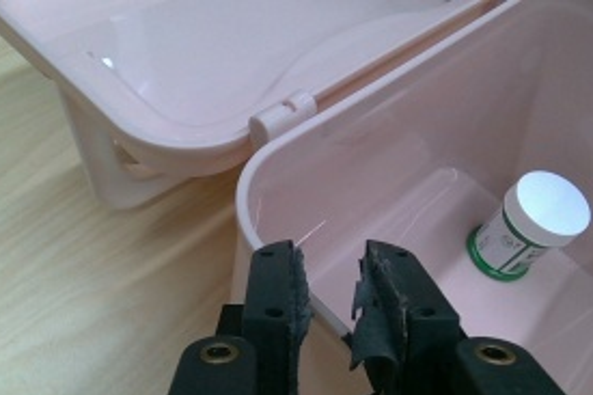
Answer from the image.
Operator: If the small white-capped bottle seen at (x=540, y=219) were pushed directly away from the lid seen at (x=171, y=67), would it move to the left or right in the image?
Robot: right
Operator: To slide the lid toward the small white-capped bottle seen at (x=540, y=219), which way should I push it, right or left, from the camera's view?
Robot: right
